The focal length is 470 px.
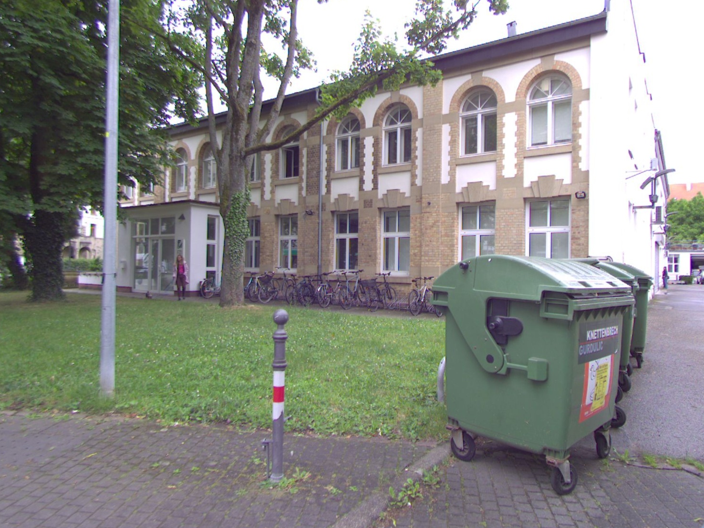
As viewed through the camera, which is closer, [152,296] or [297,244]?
[152,296]

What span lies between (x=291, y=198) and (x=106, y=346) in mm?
12558

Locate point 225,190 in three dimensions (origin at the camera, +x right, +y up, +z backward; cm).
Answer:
(-344, 195, -1301)

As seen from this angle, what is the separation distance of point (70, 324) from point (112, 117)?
6.01m

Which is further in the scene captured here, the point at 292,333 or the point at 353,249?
the point at 353,249

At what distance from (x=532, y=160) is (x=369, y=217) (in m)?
5.69

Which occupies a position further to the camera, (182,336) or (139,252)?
(139,252)

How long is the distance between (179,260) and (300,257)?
4.52 metres

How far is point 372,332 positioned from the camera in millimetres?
8231

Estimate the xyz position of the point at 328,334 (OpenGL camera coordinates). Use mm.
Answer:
(-392, -1151, -8095)

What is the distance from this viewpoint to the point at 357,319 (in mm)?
10118

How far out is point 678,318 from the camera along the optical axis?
41.4 ft

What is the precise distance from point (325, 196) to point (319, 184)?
0.49m

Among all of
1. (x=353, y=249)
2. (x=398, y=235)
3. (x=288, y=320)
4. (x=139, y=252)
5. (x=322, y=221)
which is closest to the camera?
(x=288, y=320)

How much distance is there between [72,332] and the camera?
802 cm

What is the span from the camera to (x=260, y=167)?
19.8 m

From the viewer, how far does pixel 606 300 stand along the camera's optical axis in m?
3.04

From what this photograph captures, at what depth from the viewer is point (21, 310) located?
11.5m

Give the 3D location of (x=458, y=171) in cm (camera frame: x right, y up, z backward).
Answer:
(333, 277, -1470)

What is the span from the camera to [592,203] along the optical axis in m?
12.3

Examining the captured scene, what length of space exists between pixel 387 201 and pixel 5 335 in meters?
11.2

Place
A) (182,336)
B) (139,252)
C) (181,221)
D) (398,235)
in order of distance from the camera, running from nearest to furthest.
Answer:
(182,336) → (398,235) → (181,221) → (139,252)

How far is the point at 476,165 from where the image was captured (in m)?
14.4
